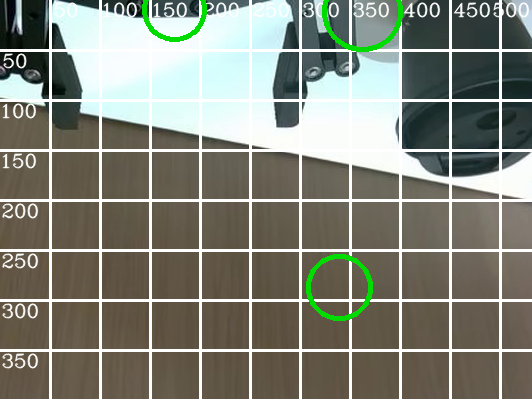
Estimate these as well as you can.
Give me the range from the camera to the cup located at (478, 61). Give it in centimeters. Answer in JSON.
{"answer_cm": 24.7}
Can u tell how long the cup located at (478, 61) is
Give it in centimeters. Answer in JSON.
{"answer_cm": 12.0}
